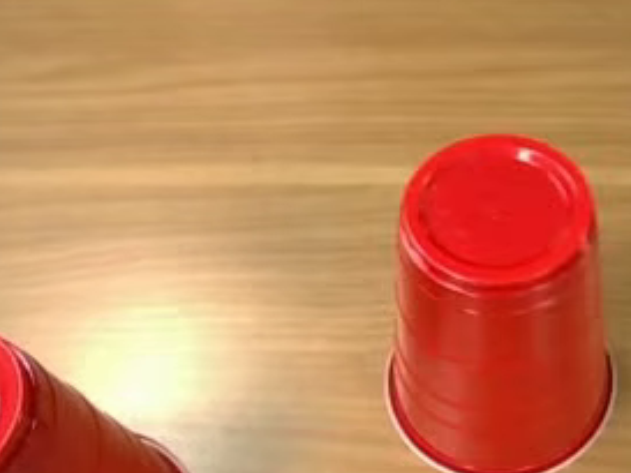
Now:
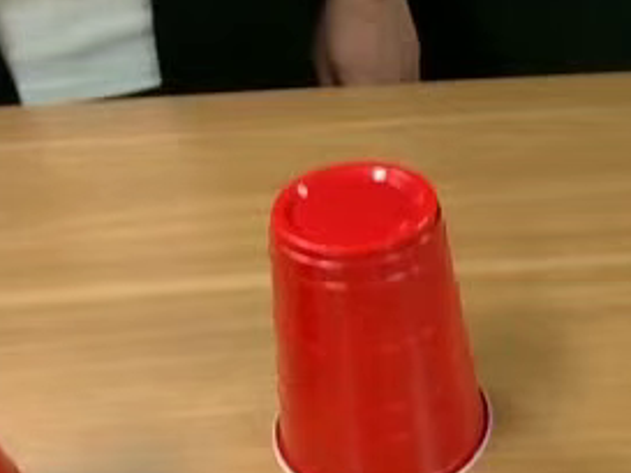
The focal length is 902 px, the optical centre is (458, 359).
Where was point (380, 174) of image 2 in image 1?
[524, 155]
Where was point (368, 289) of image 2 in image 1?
[508, 315]
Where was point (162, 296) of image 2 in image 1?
[268, 189]
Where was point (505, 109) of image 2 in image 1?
out of view
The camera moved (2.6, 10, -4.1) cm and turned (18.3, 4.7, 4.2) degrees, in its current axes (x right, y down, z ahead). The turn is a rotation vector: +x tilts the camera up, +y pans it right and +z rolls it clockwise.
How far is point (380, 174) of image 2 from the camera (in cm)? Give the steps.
Match in image 1: (524, 155)
Lens distortion: small
Corrected for the turn = (524, 155) rotated by (-18.3, -4.7, -4.2) degrees = (444, 445)
Parallax in y = 445 - 174 = 271 px
Pixels from centre = 445 - 359 = 86 px
Depth = (focal length × move down - pixels from centre × move ahead) / parallax = (902 × 10 - 86 × (-4.1)) / 271 = (9020 - (-352.6)) / 271 = 9372.6 / 271 = 34.6 cm
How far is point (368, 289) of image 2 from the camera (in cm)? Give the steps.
Match in image 1: (508, 315)
Lens distortion: small
Corrected for the turn = (508, 315) rotated by (-18.3, -4.7, -4.2) degrees = (441, 608)
Parallax in y = 608 - 289 = 319 px
Pixels from centre = 608 - 359 = 249 px
Depth = (focal length × move down - pixels from centre × move ahead) / parallax = (902 × 10 - 249 × (-4.1)) / 319 = (9020 - (-1020.9)) / 319 = 10040.9 / 319 = 31.5 cm
